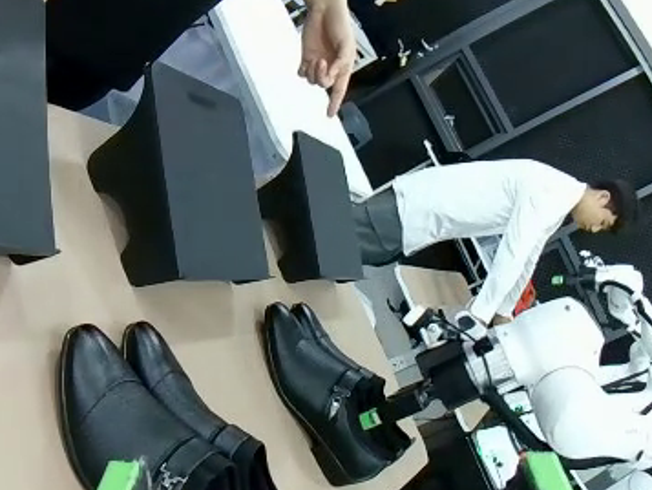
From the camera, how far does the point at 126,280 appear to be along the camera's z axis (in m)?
0.683

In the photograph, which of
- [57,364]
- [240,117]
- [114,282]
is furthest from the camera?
[240,117]

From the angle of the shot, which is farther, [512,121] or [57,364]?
[512,121]

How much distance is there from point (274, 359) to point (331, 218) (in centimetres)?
32.4

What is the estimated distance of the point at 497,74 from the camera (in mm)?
4981

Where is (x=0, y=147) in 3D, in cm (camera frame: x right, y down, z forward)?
(-25.4, -7.9, 47.3)

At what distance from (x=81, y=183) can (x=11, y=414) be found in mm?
297

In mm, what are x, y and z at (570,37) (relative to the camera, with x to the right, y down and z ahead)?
(1876, -1626, 4727)

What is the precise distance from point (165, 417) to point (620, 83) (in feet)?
15.933

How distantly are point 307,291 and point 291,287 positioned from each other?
2.05 inches

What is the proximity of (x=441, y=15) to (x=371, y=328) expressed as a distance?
441.0 centimetres

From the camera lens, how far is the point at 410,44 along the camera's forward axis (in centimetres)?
523.9

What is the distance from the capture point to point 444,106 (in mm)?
5157

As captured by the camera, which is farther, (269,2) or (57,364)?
(269,2)

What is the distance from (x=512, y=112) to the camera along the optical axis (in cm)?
493.3

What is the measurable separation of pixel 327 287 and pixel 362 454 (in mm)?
409

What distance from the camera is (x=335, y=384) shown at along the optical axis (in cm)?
86.5

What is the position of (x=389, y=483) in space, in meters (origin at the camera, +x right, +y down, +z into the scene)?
(0.104, 0.387, 1.027)

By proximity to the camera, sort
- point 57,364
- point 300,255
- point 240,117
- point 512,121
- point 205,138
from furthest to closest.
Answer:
point 512,121
point 300,255
point 240,117
point 205,138
point 57,364

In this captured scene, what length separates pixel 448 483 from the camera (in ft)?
6.865

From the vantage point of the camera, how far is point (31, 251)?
1.594ft

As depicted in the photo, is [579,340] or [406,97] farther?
[406,97]

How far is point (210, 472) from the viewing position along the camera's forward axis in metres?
0.496
